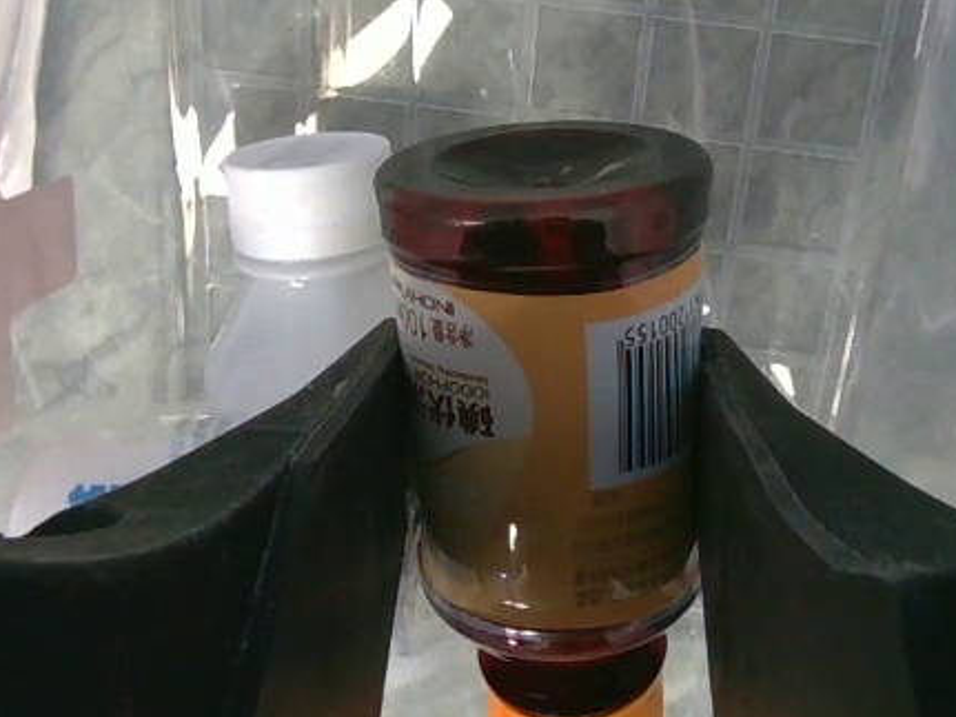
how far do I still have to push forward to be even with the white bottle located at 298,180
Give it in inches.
0.9 inches
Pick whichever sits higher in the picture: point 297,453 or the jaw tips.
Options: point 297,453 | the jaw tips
the jaw tips
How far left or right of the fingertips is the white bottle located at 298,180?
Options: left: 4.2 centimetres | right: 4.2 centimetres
left: 4.2 centimetres
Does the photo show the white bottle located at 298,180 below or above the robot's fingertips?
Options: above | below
above
